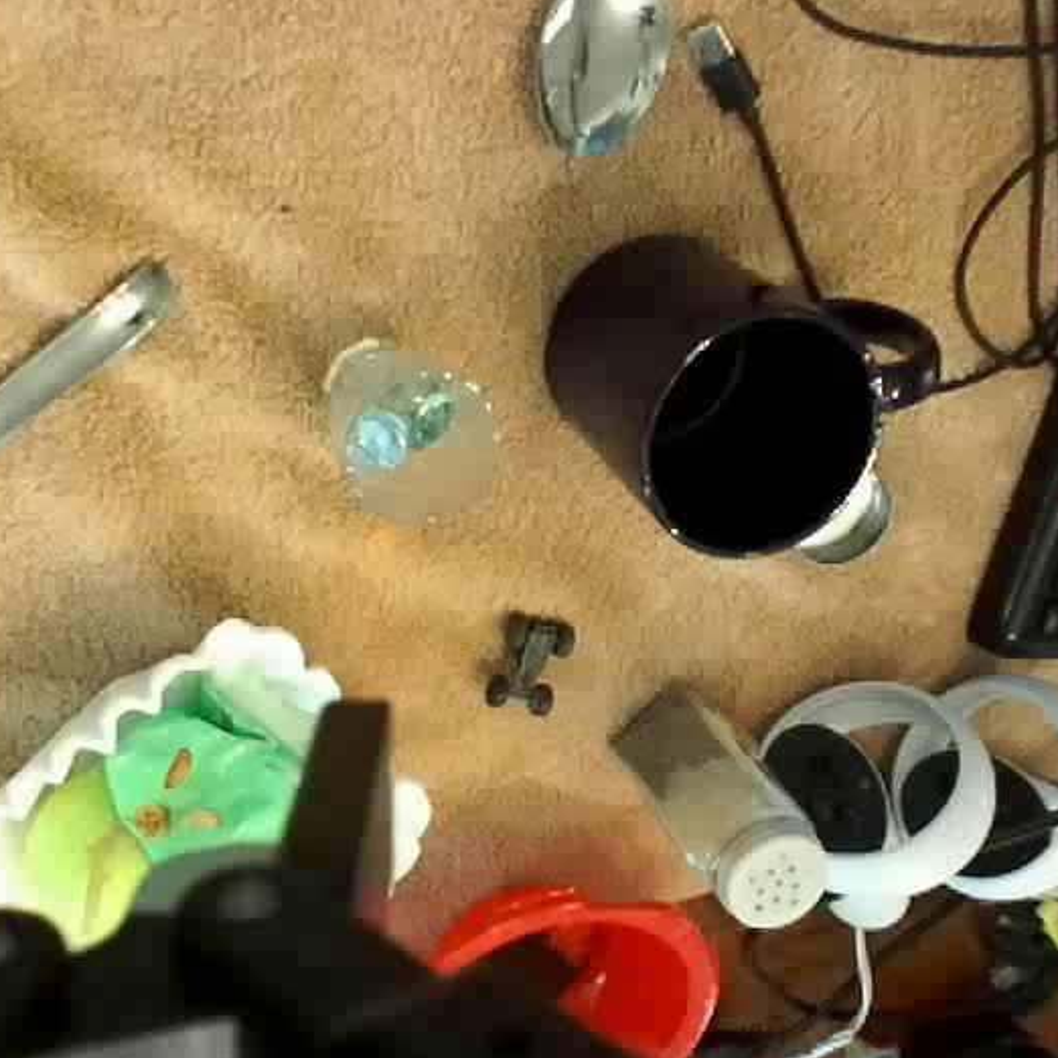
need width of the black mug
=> 0.116 meters
